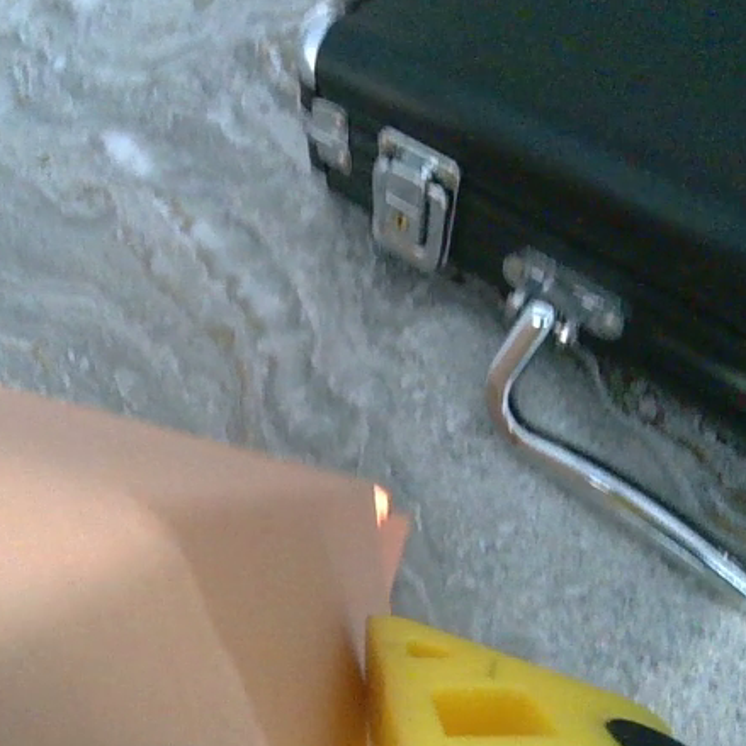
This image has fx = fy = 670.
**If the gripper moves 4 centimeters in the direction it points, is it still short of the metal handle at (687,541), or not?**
Yes

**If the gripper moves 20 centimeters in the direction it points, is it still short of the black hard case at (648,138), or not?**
No

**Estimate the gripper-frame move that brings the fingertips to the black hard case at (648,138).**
It's 7.6 centimeters to the right, 6.2 centimeters up and 9.3 centimeters forward.

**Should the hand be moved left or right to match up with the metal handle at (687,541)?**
The metal handle at (687,541)? right.

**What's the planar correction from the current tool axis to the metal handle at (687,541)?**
The sideways and vertical offset from the gripper's axis to the metal handle at (687,541) is 9.1 centimeters to the right and 2.8 centimeters down.

